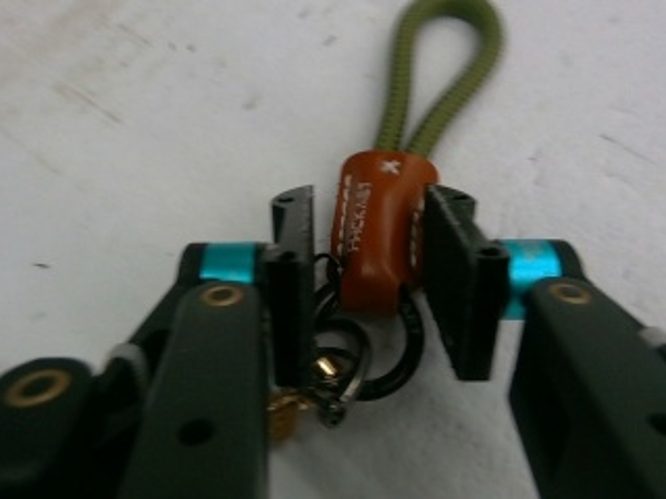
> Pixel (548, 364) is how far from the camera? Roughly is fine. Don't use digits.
six centimetres
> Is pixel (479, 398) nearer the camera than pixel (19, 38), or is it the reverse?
pixel (479, 398)
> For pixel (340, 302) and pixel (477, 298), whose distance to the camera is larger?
pixel (340, 302)
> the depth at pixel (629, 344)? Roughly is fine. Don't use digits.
six centimetres
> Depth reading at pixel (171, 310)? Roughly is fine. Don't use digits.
eight centimetres
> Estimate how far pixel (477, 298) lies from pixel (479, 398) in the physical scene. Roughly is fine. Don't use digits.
three centimetres
